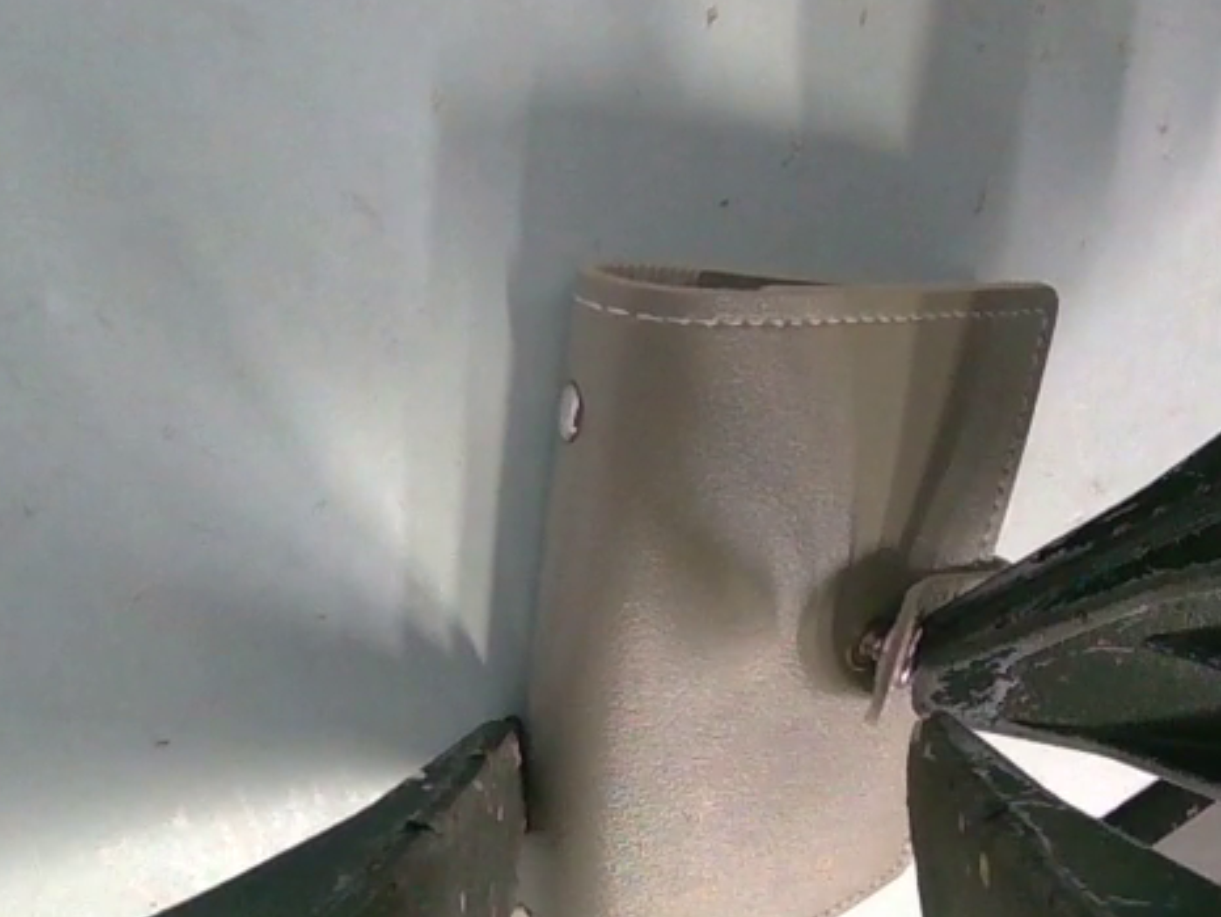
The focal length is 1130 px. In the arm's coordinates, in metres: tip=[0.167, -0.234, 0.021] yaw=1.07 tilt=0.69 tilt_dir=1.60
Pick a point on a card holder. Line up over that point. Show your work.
Card holder: at (792, 415)
Where the gripper would land: (696, 726)
Gap right in the image ≈ 0.015 m
Gap up in the image ≈ 0.041 m
Image right, in the arm's axes = (cos(yaw), sin(yaw)) = (cos(1.07), sin(1.07)) = (0.480, 0.877)
Image up, in the arm's axes = (-sin(yaw), cos(yaw)) = (-0.877, 0.480)
Move = gap right × image right + gap up × image up = 0.015 × (0.480, 0.877) + 0.041 × (-0.877, 0.480) = (-0.029, 0.033) m
New position = tip + move = (0.167, -0.234) + (-0.029, 0.033) = (0.138, -0.201) m
Length of the move = √((-0.029)² + 0.033²) = 0.044 m
Lined up before moving (within 0.02 m)? 0.044 ≥ 0.02, so no
